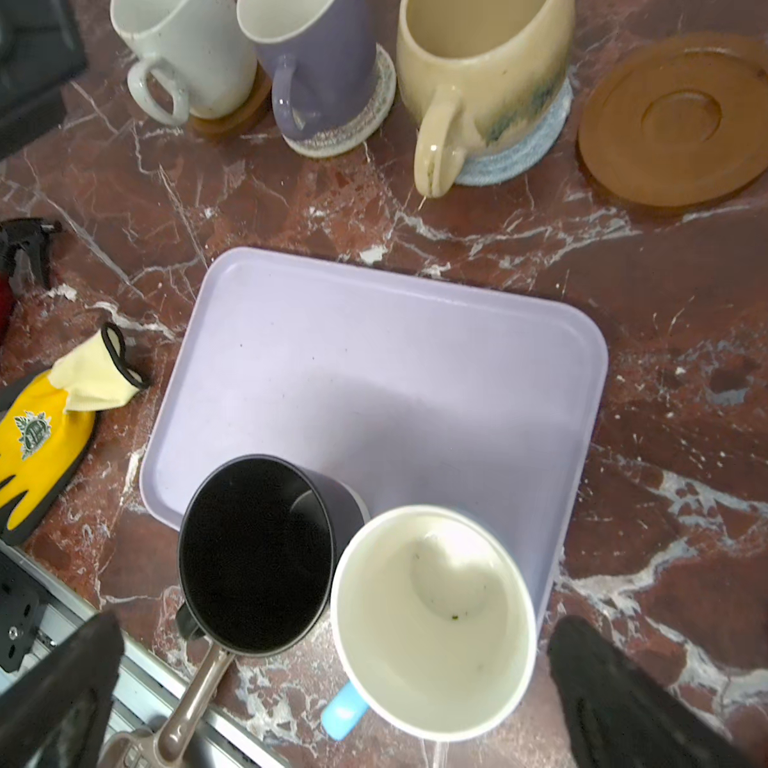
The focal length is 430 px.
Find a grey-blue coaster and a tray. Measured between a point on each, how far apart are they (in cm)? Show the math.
Grey-blue coaster: at (528, 153), depth ≈ 29.9 cm
Tray: at (381, 372), depth ≈ 31.3 cm
Offset across the image ≈ 17.3 cm
Depth offset = 31.3 - 29.9 = 1.4 cm
Straight-line distance = sqrt(offset across the image^2 + depth offset^2) = sqrt(17.3^2 + 1.4^2) = 17.4 cm
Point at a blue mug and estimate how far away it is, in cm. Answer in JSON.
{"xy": [431, 621], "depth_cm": 25.3}
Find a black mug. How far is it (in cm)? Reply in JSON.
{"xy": [255, 550], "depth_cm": 27.5}
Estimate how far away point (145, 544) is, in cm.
36.4
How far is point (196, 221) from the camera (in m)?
0.411
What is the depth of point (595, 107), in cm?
28.4
